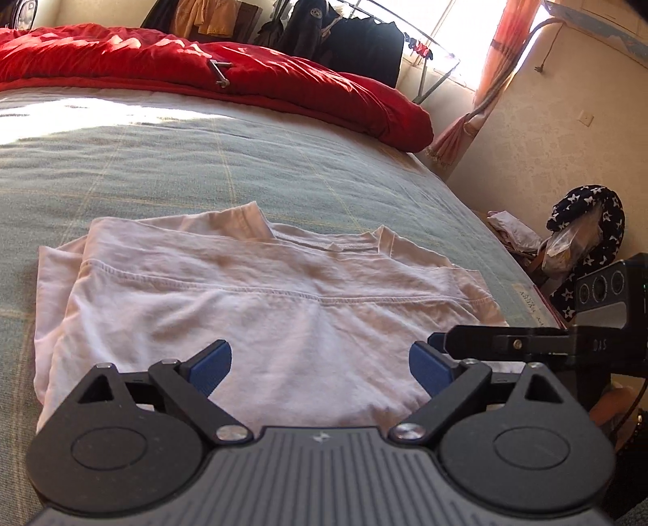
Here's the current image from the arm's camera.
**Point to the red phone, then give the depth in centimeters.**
There isn't a red phone in this view.

**Locate the bed with one point.**
(201,162)

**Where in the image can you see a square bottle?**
I can't tell, because I don't see any square bottle.

